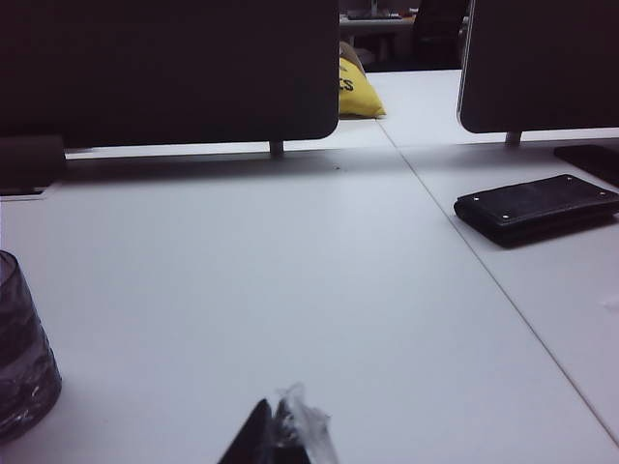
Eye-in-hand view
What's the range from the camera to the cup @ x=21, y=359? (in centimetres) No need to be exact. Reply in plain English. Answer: The scene depth at the cup @ x=21, y=359 is 26 centimetres.
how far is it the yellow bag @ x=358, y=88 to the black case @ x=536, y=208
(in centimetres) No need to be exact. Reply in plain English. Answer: The actual distance between the yellow bag @ x=358, y=88 and the black case @ x=536, y=208 is close to 55 centimetres.
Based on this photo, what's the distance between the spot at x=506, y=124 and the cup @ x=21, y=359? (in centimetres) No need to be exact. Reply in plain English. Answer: Measured point to point, the spot at x=506, y=124 and the cup @ x=21, y=359 are 72 centimetres apart.
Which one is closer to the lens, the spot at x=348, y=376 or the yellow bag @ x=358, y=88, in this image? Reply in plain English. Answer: Looking at the spot at x=348, y=376 and the yellow bag @ x=358, y=88, what sits nearer the lens is the spot at x=348, y=376.
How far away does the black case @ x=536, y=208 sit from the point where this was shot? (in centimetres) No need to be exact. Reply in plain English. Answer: The range from the camera to the black case @ x=536, y=208 is 48 centimetres.
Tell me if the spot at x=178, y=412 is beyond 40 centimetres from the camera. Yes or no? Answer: No.
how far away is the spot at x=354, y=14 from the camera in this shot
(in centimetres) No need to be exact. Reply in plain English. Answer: The depth of the spot at x=354, y=14 is 370 centimetres.
